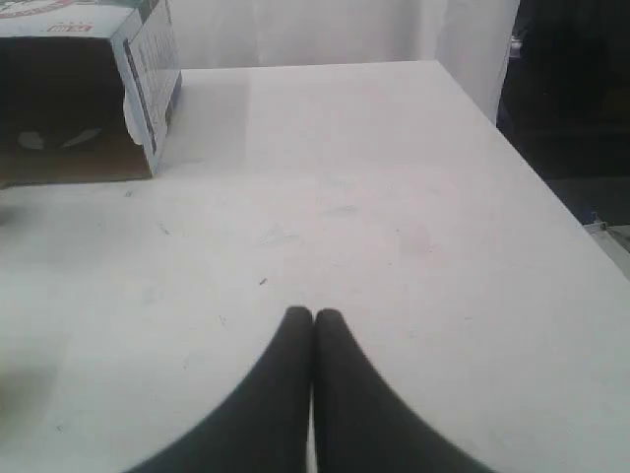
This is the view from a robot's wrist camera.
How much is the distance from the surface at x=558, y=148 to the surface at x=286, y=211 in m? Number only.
1.691
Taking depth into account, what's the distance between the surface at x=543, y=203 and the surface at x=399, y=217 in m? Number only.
0.131
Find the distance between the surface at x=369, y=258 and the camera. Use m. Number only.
0.367
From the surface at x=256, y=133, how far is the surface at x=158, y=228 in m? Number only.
0.178
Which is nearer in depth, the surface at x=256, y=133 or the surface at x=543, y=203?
surface at x=543, y=203
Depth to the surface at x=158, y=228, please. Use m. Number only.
0.397
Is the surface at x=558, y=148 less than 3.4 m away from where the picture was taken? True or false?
True
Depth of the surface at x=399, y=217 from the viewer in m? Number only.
0.409
